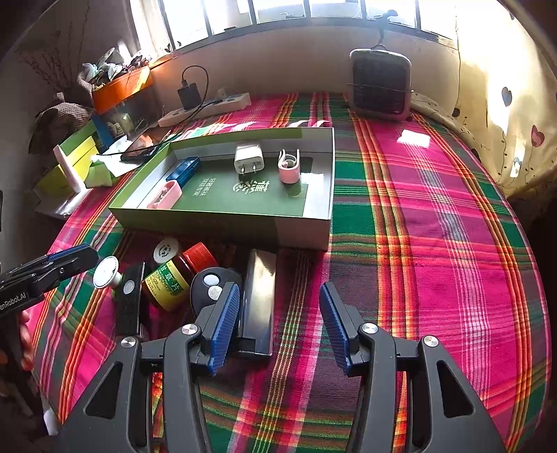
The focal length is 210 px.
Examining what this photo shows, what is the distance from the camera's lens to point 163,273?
0.13 m

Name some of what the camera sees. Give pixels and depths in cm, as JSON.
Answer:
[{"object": "red cap", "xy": [199, 257], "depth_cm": 14.3}, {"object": "small heater", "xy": [381, 81], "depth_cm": 26.1}, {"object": "white charger", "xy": [248, 159], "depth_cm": 22.8}, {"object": "black key fob", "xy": [212, 284], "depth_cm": 12.6}, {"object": "dark flat bar", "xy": [259, 299], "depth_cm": 13.0}, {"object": "green-rimmed spool", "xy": [106, 272], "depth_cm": 14.1}]

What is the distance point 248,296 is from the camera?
5.10 inches

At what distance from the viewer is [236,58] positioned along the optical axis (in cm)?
43.3

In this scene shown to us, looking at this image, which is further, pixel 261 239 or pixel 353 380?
pixel 261 239

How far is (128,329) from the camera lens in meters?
0.12

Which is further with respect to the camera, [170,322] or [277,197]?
[277,197]

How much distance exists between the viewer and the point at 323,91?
1.511 ft

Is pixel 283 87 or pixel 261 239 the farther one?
pixel 283 87

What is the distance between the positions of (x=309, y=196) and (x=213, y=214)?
93 mm

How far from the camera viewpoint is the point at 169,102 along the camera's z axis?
1.862ft

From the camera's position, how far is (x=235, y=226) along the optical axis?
0.536 feet

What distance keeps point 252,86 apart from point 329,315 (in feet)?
2.00

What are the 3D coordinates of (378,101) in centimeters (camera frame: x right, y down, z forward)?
(17.7, -23.0, 29.1)

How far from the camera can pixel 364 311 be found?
0.13 metres

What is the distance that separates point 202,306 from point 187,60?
695mm

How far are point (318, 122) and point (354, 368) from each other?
0.35m

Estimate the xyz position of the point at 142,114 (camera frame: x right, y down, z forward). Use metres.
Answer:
(-0.448, -0.397, 0.527)
